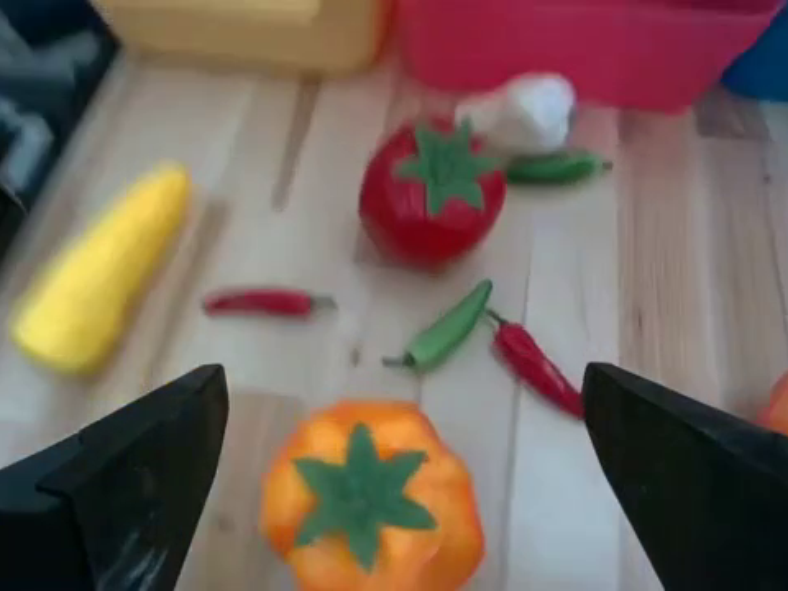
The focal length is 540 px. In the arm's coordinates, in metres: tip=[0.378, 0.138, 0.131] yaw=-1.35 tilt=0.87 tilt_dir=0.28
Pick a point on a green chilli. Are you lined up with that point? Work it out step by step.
Green chilli: pixel (448, 325)
Where the gripper would land if lowered vertically: (403, 470)
Error right in the image: about 0.025 m
Error up in the image: about 0.074 m
Image right, in the arm's axes = (cos(yaw), sin(yaw)) = (cos(-1.35), sin(-1.35)) = (0.219, -0.976)
Image up, in the arm's axes = (-sin(yaw), cos(yaw)) = (0.976, 0.219)
Move = error right * image right + error up * image up = 0.025 * (0.219, -0.976) + 0.074 * (0.976, 0.219) = (0.078, -0.008) m
New position = tip + move = (0.378, 0.138) + (0.078, -0.008) = (0.456, 0.130) m
Distance to move = sqrt(0.078^2 + (-0.008)^2) = 0.078 m
Lined up (within 0.02 m)? 0.078 >= 0.02, so no
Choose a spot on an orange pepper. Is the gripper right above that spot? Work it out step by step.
Orange pepper: pixel (370, 496)
Where the gripper would land if lowered vertically: (403, 470)
Error right in the image: about -0.011 m
Error up in the image: about -0.009 m
Image right, in the arm's axes = (cos(yaw), sin(yaw)) = (cos(-1.35), sin(-1.35)) = (0.219, -0.976)
Image up, in the arm's axes = (-sin(yaw), cos(yaw)) = (0.976, 0.219)
Move = error right * image right + error up * image up = -0.011 * (0.219, -0.976) + (-0.009) * (0.976, 0.219) = (-0.011, 0.009) m
New position = tip + move = (0.378, 0.138) + (-0.011, 0.009) = (0.367, 0.147) m
Distance to move = sqrt((-0.011)^2 + 0.009^2) = 0.014 m
Lined up (within 0.02 m)? 0.014 < 0.02, so yes
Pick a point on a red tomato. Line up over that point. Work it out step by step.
Red tomato: pixel (435, 196)
Where the gripper would land if lowered vertically: (403, 470)
Error right in the image: about 0.018 m
Error up in the image: about 0.111 m
Image right, in the arm's axes = (cos(yaw), sin(yaw)) = (cos(-1.35), sin(-1.35)) = (0.219, -0.976)
Image up, in the arm's axes = (-sin(yaw), cos(yaw)) = (0.976, 0.219)
Move = error right * image right + error up * image up = 0.018 * (0.219, -0.976) + 0.111 * (0.976, 0.219) = (0.112, 0.007) m
New position = tip + move = (0.378, 0.138) + (0.112, 0.007) = (0.490, 0.145) m
Distance to move = sqrt(0.112^2 + 0.007^2) = 0.112 m
Lined up already (within 0.02 m)? 0.112 >= 0.02, so no
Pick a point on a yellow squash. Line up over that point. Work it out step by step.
Yellow squash: pixel (105, 266)
Where the gripper would land if lowered vertically: (403, 470)
Error right in the image: about -0.134 m
Error up in the image: about 0.098 m
Image right, in the arm's axes = (cos(yaw), sin(yaw)) = (cos(-1.35), sin(-1.35)) = (0.219, -0.976)
Image up, in the arm's axes = (-sin(yaw), cos(yaw)) = (0.976, 0.219)
Move = error right * image right + error up * image up = -0.134 * (0.219, -0.976) + 0.098 * (0.976, 0.219) = (0.066, 0.152) m
New position = tip + move = (0.378, 0.138) + (0.066, 0.152) = (0.444, 0.290) m
Distance to move = sqrt(0.066^2 + 0.152^2) = 0.166 m
Lined up already (within 0.02 m)? 0.166 >= 0.02, so no
